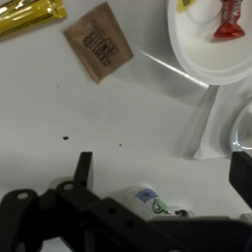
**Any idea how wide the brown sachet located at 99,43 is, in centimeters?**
approx. 5.2 cm

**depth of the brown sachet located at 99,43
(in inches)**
approx. 10.0 in

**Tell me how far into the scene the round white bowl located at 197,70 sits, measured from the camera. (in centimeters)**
approx. 25.3 cm

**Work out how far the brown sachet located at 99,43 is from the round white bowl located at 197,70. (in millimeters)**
approx. 100 mm

